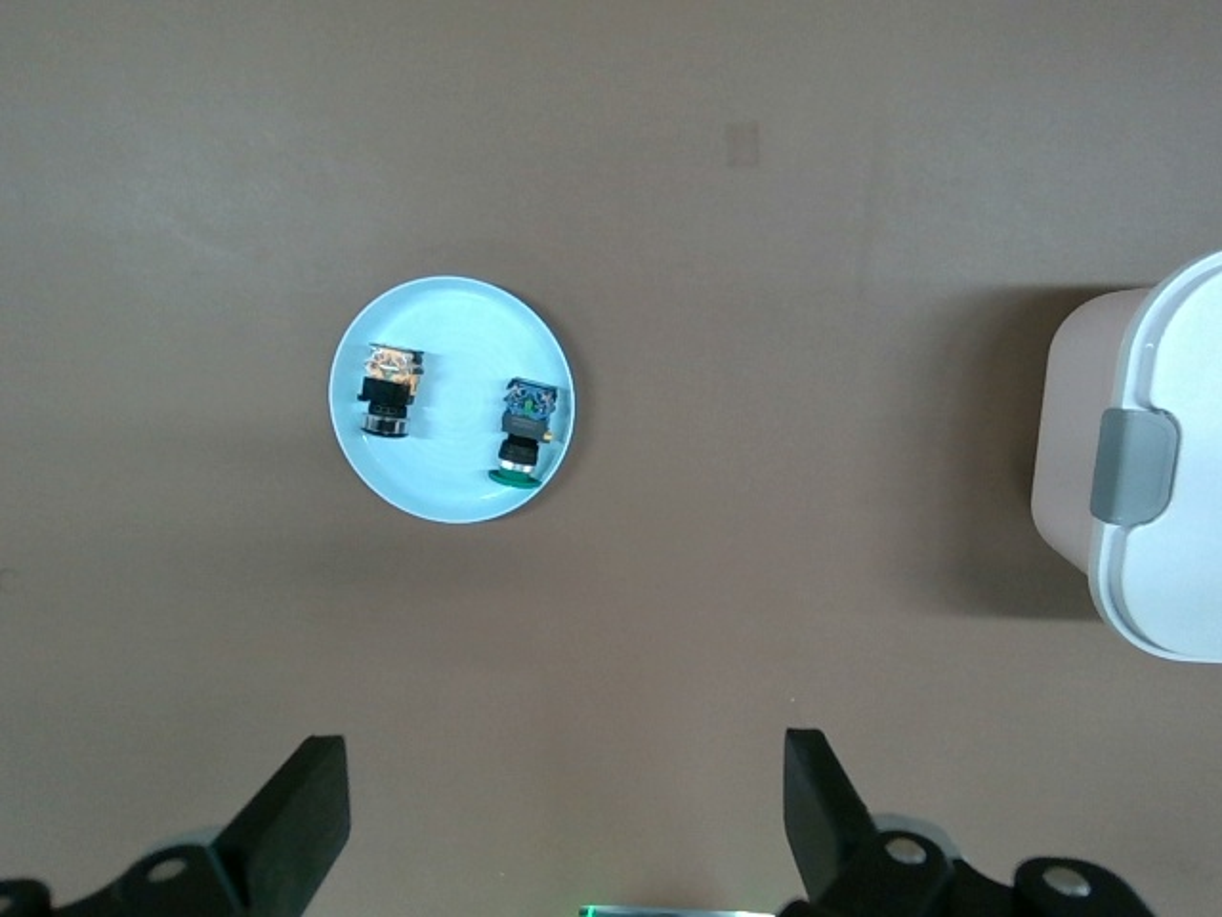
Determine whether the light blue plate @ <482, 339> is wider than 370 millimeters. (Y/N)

N

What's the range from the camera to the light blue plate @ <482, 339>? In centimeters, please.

It's roughly 55.3 centimeters from the lens.

